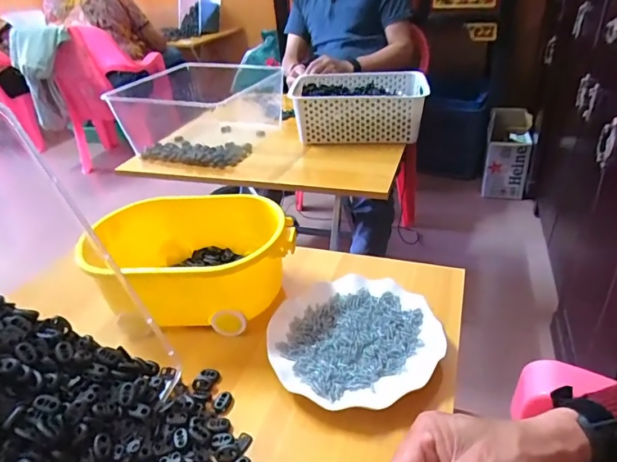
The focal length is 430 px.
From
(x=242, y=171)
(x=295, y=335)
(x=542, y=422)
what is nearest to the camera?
(x=542, y=422)

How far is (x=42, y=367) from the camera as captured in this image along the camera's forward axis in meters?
0.408

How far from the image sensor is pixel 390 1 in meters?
1.223

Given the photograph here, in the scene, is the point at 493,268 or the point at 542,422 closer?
the point at 542,422

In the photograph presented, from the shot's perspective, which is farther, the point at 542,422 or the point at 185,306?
the point at 185,306

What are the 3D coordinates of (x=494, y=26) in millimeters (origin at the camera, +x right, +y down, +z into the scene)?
(720, -790, 1627)

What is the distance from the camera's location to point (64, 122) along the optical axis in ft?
7.420

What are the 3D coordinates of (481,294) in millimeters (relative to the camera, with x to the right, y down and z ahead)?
(516, 189, 1265)

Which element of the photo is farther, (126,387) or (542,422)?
(126,387)

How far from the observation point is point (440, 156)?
178.5 cm

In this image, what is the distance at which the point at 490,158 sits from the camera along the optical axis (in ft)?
5.274

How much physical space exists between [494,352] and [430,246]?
1.331ft

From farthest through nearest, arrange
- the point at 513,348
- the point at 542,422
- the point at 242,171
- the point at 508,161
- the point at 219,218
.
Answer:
the point at 508,161 → the point at 513,348 → the point at 242,171 → the point at 219,218 → the point at 542,422

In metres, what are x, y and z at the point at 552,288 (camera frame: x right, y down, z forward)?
(0.729, 0.171, 1.257)

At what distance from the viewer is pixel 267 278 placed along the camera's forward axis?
19.47 inches

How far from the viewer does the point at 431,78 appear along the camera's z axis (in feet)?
5.346

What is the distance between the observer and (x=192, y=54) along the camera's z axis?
8.011 ft

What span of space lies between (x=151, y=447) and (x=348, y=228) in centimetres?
98.7

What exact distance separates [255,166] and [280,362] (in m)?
0.559

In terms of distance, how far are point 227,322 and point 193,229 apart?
16.0 cm

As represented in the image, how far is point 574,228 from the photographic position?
1.186 m

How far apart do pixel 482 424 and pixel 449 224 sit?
1302 millimetres

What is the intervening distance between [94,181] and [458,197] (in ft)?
5.833
